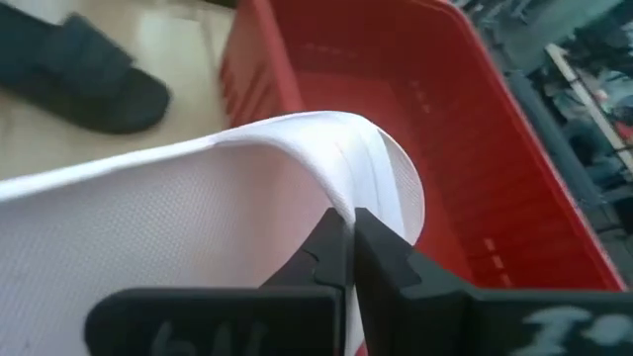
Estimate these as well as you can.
At what distance from the camera does the spot at (592, 238) appear? -> Estimated at 456 mm.
Give me the depth of the spot at (528, 237). -> I'd estimate 520 mm.
If you measured straight from the spot at (550, 38) to the spot at (592, 238) with a ruler, what would you get? -> Somewhere around 4518 mm.
How much distance lies between the spot at (528, 99) and the spot at (126, 206), point to point? -> About 3104 mm.
What's the depth to the spot at (528, 99)? -> The depth is 2573 mm.
Say which is nearer to the lens: the spot at (264, 112) or the spot at (550, 38). -> The spot at (264, 112) is the nearer one.
